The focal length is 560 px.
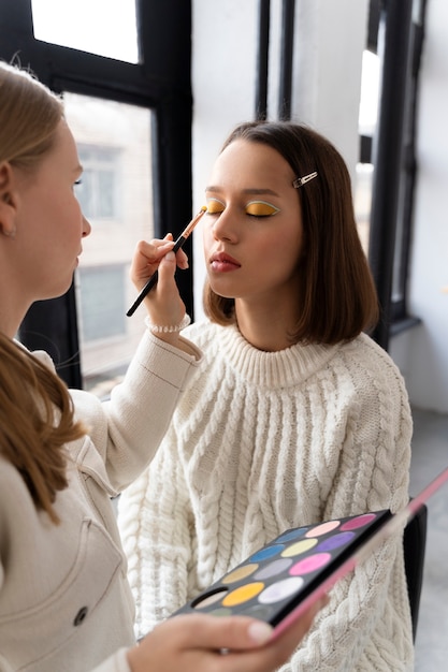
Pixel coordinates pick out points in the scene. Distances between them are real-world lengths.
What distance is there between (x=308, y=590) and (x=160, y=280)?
1.63 feet

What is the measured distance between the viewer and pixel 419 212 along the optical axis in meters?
2.88

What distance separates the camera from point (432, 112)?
2762mm

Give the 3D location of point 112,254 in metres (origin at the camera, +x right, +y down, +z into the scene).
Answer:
(-0.25, -0.18, 1.25)

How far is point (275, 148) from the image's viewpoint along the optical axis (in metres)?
0.77

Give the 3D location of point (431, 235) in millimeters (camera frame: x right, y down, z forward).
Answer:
(1071, -519, 2873)

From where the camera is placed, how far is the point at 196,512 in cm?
91

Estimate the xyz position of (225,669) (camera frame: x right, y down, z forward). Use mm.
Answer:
(1, 232, 388)

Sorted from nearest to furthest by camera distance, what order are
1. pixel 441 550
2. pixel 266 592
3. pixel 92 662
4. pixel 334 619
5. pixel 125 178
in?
pixel 266 592
pixel 92 662
pixel 334 619
pixel 125 178
pixel 441 550

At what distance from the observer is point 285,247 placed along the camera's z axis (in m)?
0.78

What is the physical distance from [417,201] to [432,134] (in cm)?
33

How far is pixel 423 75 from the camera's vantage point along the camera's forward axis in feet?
9.02

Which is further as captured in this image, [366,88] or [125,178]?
[366,88]

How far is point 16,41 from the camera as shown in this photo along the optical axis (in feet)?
3.08

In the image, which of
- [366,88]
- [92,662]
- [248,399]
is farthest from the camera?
[366,88]

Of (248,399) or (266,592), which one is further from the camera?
(248,399)

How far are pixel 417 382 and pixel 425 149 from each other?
122cm

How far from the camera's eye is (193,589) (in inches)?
35.8

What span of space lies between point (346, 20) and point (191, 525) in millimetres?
1333

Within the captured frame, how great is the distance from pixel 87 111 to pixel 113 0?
26 cm

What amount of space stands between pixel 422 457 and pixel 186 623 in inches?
86.8

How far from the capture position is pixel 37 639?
552 millimetres

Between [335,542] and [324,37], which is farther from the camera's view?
[324,37]
